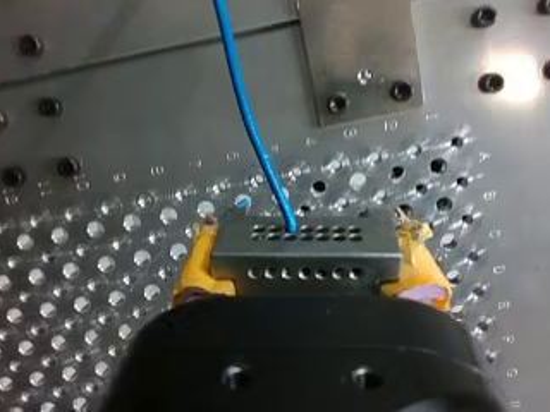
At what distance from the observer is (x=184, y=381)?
0.074 m

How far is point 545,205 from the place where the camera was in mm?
270

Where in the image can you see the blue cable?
(248, 110)

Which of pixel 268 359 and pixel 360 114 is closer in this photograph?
pixel 268 359

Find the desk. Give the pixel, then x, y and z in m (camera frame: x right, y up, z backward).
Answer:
[71, 284], at (-0.111, -0.043, -0.291)

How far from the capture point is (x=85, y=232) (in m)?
0.284

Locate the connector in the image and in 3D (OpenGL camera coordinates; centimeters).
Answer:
[306,258], at (0.7, -1.2, -11.7)

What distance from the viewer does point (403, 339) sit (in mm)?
80

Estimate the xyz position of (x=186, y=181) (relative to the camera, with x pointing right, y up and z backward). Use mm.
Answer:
(-46, 13, -273)

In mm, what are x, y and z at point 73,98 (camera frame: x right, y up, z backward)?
(-101, 54, -270)

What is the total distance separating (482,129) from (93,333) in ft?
0.783

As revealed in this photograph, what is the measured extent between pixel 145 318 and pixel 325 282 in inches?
7.75

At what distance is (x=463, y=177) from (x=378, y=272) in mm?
177

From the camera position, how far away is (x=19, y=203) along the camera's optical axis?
284 mm

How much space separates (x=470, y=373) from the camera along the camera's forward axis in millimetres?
75

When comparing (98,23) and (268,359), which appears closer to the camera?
(268,359)

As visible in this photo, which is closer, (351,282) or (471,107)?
(351,282)

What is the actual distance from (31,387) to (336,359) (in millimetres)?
286

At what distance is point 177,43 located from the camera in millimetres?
259

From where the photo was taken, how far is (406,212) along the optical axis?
27.7 centimetres
